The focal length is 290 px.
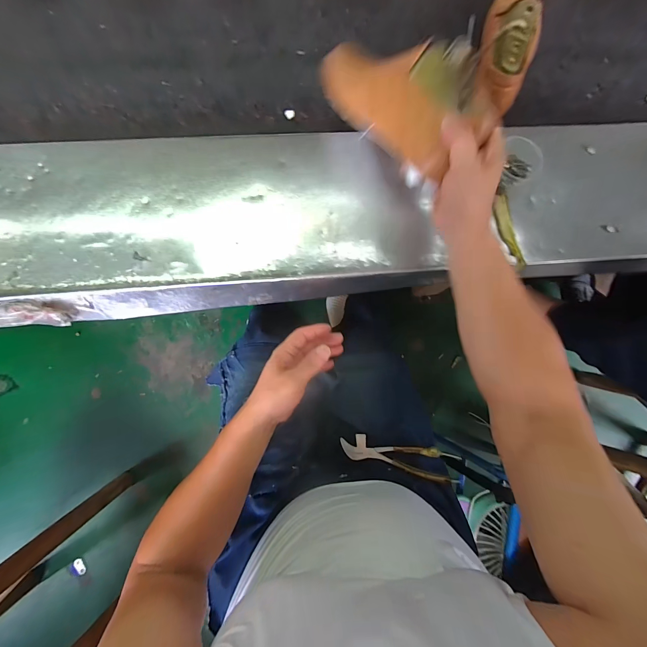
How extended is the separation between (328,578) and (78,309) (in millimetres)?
448

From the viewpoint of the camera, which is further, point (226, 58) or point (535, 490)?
point (226, 58)

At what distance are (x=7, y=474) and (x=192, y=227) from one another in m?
1.248

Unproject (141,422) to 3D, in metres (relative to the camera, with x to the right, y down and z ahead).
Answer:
(-0.642, 0.347, 1.035)

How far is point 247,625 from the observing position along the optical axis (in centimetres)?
24.6

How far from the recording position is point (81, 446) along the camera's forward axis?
102.7cm

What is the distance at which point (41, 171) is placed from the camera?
407mm

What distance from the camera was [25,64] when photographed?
484mm

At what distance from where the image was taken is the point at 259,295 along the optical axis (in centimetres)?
41.7

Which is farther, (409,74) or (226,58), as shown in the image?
(226,58)

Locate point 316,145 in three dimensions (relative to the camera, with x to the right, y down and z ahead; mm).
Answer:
(-10, -266, 440)

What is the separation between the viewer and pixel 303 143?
0.438 metres

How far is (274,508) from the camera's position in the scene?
1.504 ft

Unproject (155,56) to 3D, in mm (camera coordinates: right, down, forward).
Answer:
(-278, -441, 487)

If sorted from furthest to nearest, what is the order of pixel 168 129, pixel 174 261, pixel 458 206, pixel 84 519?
1. pixel 84 519
2. pixel 168 129
3. pixel 174 261
4. pixel 458 206

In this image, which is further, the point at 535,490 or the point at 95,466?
the point at 95,466

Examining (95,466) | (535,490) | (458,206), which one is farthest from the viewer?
(95,466)

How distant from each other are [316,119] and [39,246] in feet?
1.464

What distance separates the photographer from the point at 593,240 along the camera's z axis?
17.55 inches

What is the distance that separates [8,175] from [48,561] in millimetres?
1164

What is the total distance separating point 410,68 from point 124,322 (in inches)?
44.83

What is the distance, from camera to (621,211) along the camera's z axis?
460 mm

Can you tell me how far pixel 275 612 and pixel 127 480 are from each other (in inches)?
39.03
